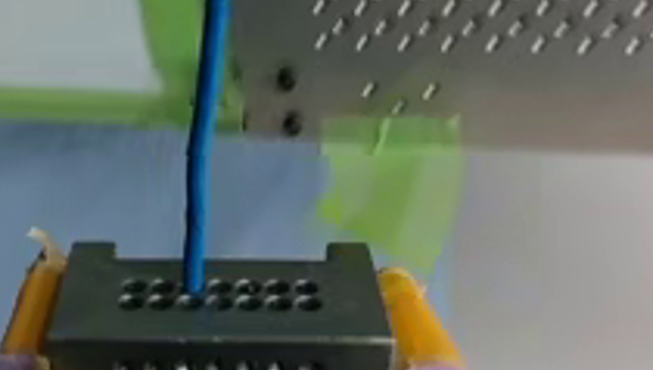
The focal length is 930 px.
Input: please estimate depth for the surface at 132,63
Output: 47.1 centimeters
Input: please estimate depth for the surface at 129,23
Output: 45.3 centimeters
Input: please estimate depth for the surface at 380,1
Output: 43.9 centimeters
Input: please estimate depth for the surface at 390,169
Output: 50.0 centimeters
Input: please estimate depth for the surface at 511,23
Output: 43.9 centimeters
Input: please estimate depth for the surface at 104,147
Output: 61.2 centimeters
